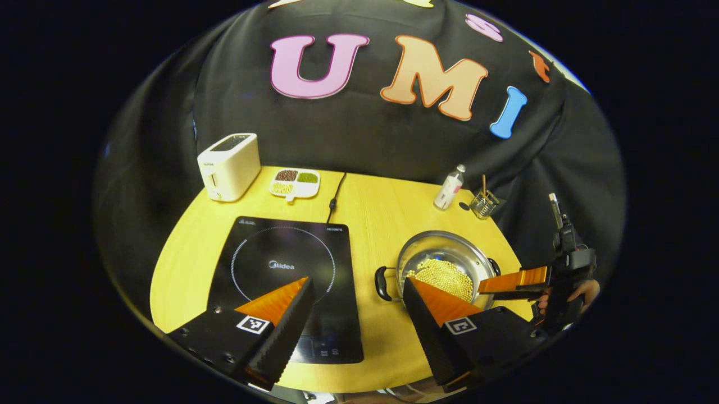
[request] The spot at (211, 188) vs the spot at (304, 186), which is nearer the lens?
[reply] spot at (211, 188)
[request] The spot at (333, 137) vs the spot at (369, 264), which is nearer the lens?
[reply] spot at (369, 264)
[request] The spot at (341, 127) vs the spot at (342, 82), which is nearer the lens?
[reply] spot at (342, 82)
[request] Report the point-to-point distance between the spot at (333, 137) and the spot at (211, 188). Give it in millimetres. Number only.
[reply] 430
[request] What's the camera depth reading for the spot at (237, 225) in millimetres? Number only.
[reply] 327
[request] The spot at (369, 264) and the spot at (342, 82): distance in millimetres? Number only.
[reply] 573
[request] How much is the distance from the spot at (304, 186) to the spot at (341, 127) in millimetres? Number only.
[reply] 250
